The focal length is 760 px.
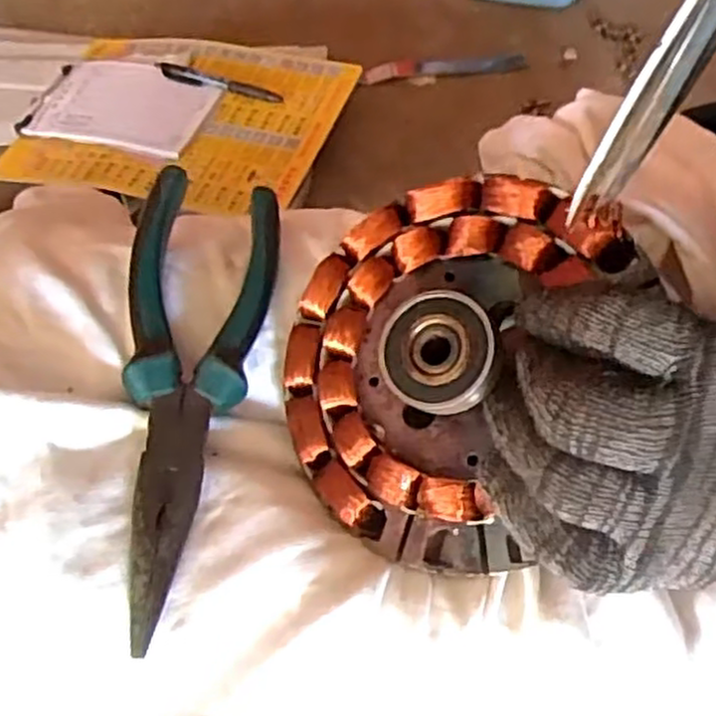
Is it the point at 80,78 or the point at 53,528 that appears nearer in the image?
the point at 53,528

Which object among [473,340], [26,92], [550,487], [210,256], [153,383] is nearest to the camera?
[550,487]

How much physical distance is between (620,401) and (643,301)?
30 millimetres

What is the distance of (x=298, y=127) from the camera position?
2.275 ft

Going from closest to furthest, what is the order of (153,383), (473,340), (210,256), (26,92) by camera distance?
(473,340) < (153,383) < (210,256) < (26,92)

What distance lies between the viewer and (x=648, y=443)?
0.674ft

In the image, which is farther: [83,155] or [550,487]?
[83,155]

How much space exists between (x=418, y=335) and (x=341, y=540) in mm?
78

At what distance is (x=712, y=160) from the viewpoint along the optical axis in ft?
1.144

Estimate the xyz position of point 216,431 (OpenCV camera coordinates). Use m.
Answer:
(-0.054, 0.028, 0.288)

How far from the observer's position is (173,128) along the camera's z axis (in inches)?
27.88

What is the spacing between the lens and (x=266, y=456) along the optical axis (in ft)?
0.959

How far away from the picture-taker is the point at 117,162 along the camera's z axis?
2.267 ft

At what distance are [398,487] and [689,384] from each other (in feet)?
0.340

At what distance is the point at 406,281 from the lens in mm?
287

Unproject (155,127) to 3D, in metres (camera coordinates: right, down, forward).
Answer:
(-0.188, -0.214, 0.708)

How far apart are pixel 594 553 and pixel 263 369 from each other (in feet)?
0.480

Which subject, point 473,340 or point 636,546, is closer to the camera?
point 636,546

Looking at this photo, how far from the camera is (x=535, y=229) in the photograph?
267mm

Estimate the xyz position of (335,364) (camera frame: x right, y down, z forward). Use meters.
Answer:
(-0.009, 0.002, 0.289)

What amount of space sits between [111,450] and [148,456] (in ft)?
0.062

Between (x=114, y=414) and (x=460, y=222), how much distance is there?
142 millimetres

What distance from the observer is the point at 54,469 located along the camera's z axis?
25.8 cm
